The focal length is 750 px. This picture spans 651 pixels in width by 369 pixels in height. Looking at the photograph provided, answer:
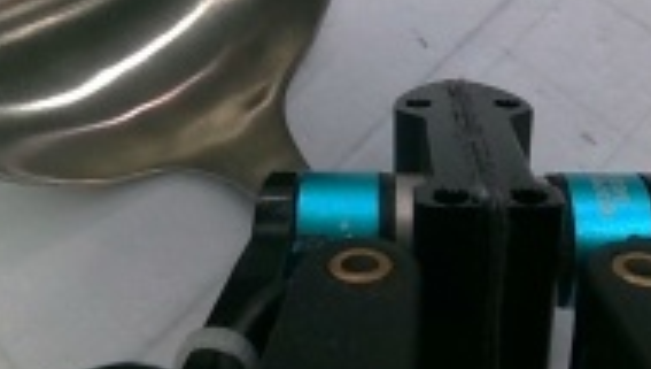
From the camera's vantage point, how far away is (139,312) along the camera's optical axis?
11.2 centimetres

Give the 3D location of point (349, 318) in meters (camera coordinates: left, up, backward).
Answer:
(-0.002, -0.011, -0.063)

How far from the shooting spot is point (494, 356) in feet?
0.251

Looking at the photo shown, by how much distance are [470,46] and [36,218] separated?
7.5cm

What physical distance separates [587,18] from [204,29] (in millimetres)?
65

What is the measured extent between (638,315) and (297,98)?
0.068m

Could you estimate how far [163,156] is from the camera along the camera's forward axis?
104 millimetres

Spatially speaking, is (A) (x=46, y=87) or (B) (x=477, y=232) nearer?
(B) (x=477, y=232)

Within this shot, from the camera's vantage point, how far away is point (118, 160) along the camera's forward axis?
0.109 metres

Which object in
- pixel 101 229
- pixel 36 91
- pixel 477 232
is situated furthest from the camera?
pixel 101 229

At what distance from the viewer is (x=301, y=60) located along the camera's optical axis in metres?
0.124

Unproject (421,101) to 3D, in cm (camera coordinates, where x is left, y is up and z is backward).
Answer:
(-1.2, 1.0, -9.2)

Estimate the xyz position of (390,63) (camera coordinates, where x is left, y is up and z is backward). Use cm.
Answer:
(-1.1, 2.0, -12.4)

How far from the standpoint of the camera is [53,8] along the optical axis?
0.311ft

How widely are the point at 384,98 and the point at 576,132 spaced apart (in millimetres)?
31

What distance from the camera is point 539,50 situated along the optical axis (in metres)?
0.122

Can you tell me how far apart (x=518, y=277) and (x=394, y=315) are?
0.058ft

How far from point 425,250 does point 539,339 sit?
15 mm

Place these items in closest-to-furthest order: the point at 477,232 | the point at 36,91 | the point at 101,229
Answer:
the point at 477,232
the point at 36,91
the point at 101,229

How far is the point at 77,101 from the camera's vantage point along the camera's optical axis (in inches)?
3.87

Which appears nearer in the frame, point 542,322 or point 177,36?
point 542,322

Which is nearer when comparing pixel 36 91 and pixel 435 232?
pixel 435 232

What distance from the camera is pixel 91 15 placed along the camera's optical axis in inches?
3.82
